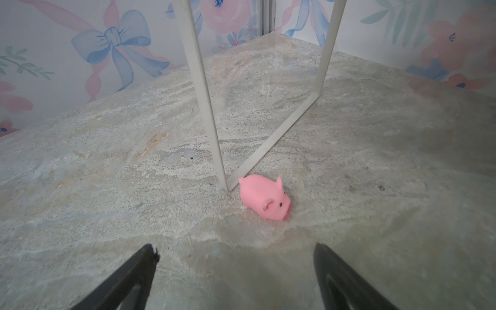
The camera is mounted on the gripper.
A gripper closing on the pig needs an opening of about 0.043 m.
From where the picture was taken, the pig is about 0.145 m away.
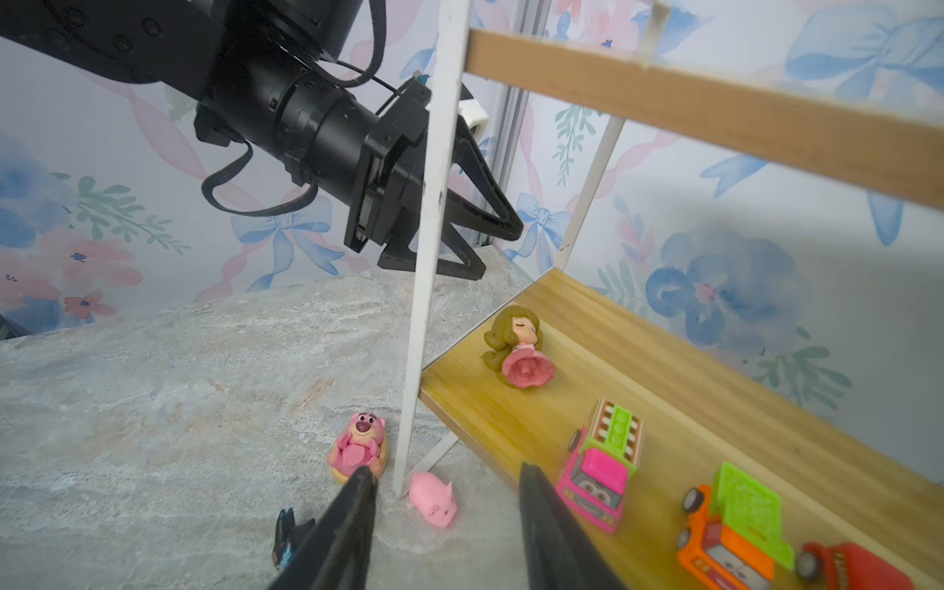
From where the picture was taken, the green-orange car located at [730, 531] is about 0.145 m away.
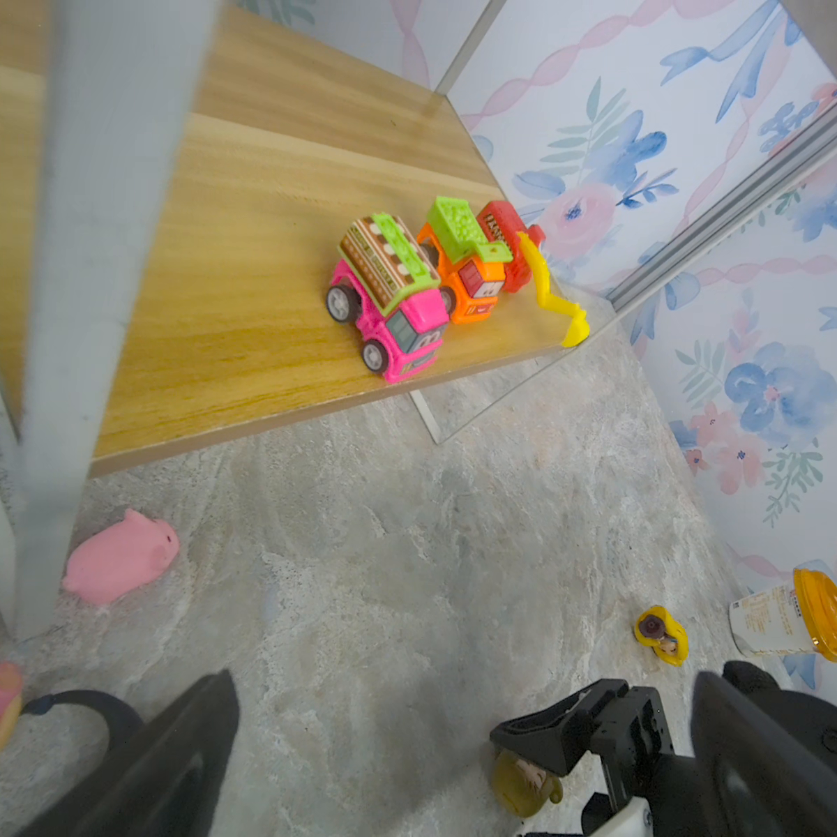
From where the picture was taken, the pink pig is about 0.218 m away.
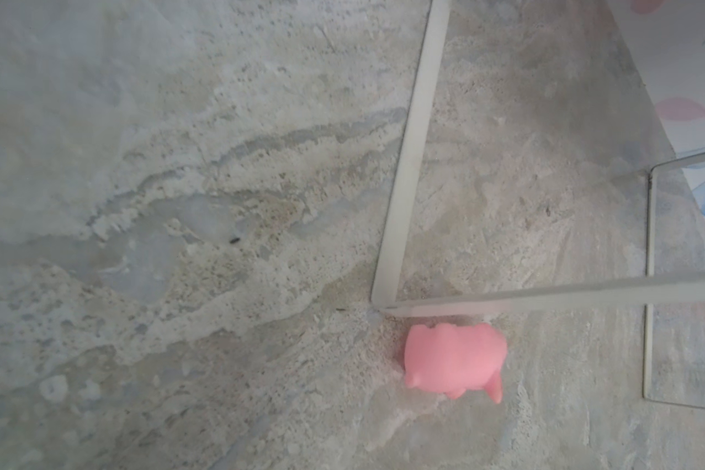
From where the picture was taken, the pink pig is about 0.147 m away.
